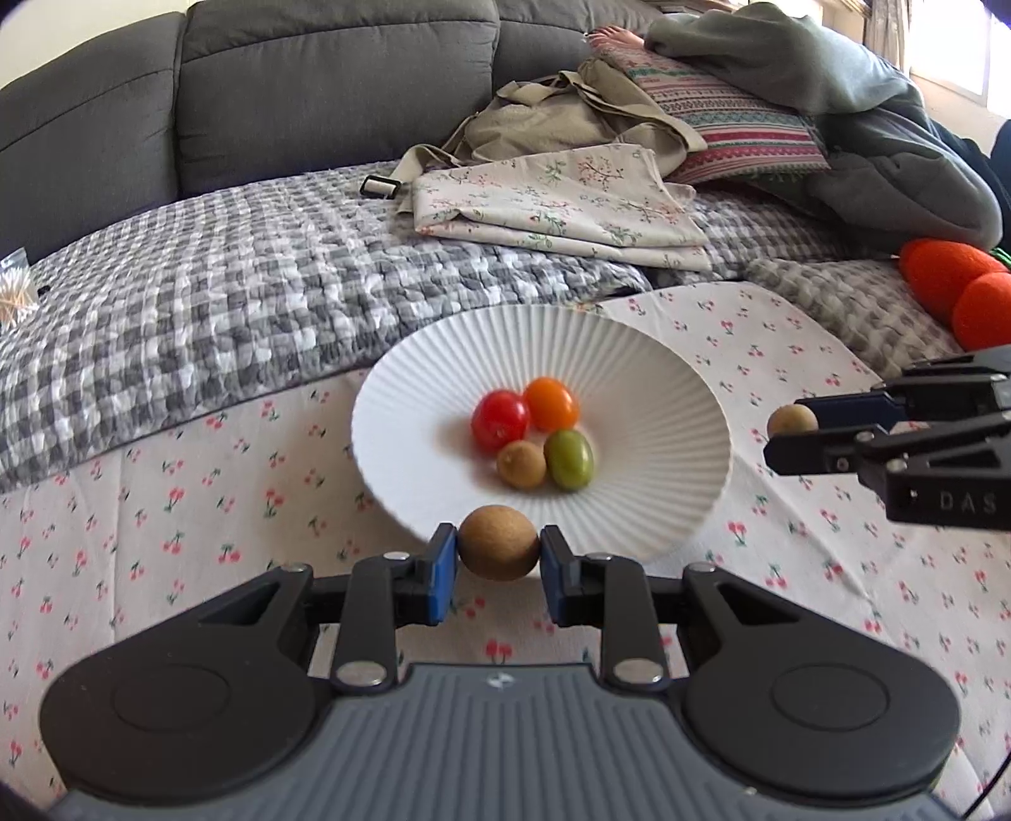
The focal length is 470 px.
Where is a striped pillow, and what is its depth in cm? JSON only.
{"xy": [749, 135], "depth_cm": 50.1}
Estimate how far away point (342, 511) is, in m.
0.249
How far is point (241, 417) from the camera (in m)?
0.295
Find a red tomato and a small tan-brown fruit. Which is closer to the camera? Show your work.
Red tomato: at (500, 420), depth ≈ 26.0 cm
Small tan-brown fruit: at (500, 548), depth ≈ 13.8 cm
Comparison: 13.8 < 26.0
Closer to the camera: small tan-brown fruit
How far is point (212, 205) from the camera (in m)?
0.526
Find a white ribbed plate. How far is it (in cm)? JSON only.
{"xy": [654, 425], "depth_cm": 27.8}
